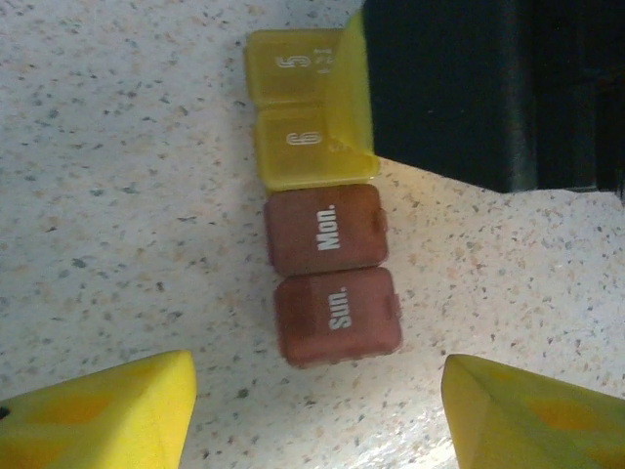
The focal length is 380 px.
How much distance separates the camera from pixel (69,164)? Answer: Around 14.0 cm.
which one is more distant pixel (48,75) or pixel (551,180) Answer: Pixel (48,75).
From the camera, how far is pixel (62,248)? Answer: Around 13.5 cm.
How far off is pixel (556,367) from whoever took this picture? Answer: Around 15.1 cm.
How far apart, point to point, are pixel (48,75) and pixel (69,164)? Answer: Around 3.7 cm.
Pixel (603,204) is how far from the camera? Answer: Around 16.7 cm.
